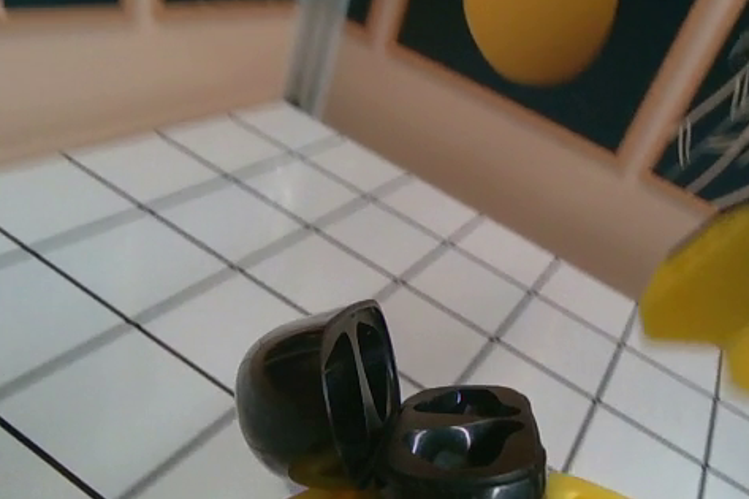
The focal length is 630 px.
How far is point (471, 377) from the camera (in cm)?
49.7
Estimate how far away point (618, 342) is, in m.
0.609
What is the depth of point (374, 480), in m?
0.076
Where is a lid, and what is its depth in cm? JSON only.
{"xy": [319, 385], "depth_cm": 7.2}
